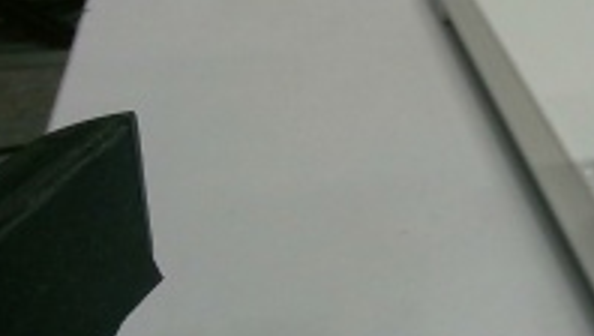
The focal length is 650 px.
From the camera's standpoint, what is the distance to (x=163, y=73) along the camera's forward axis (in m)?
0.284

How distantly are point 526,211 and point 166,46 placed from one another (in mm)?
172

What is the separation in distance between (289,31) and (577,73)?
13.1 centimetres

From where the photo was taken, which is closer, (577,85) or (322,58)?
(577,85)

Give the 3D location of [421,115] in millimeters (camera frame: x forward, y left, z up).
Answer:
(254, -49, 21)

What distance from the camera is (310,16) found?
0.309m

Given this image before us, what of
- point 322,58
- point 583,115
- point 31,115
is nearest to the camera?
point 583,115

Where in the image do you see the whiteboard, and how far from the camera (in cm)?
(550, 190), 20.8 cm

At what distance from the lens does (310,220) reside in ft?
0.720

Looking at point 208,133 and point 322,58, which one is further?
point 322,58

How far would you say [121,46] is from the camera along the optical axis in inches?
11.84

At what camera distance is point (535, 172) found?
215 mm

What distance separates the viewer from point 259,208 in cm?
22.5

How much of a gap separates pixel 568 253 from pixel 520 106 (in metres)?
0.065

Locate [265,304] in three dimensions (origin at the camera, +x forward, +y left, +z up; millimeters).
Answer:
(198, 8, -40)

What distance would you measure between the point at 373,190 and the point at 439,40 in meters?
0.099

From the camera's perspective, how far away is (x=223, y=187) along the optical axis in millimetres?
233

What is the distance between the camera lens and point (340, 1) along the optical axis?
31.9 cm
